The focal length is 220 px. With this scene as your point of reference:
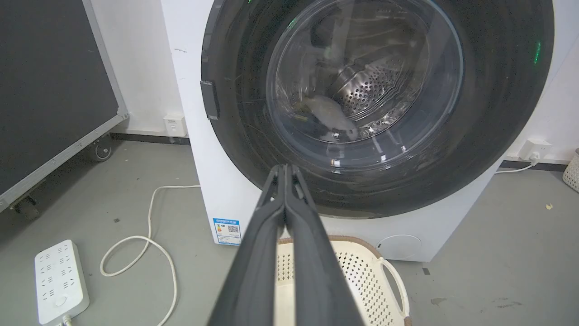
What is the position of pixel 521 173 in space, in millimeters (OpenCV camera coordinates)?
(1099, 74, 989)

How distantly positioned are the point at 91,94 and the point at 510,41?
1.237m

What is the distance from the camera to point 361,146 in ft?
1.443

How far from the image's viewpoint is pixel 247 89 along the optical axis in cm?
36.5

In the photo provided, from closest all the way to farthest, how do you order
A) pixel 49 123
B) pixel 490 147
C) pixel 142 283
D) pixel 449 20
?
pixel 449 20, pixel 490 147, pixel 142 283, pixel 49 123

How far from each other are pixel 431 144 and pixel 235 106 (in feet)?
1.117

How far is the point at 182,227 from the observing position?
71.7 cm

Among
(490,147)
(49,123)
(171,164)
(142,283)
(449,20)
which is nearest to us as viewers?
(449,20)

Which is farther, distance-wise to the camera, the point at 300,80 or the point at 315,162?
the point at 315,162

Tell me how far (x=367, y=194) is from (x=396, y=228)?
0.635 feet

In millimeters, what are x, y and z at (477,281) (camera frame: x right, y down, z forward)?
(532, 347, 593)

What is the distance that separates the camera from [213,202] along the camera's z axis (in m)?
0.537

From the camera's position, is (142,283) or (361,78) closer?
(361,78)

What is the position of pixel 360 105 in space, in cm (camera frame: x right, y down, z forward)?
(13.3, -9.6, 40.8)

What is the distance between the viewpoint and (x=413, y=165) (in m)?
0.393

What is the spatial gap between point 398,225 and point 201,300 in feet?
1.702

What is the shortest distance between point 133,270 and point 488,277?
1.002m

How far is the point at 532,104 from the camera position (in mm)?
293

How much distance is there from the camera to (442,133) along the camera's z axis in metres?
0.363

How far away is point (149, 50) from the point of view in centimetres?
90.0

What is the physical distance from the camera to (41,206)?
2.549 ft

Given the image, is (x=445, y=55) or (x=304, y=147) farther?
(x=304, y=147)

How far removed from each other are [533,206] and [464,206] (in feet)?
2.235
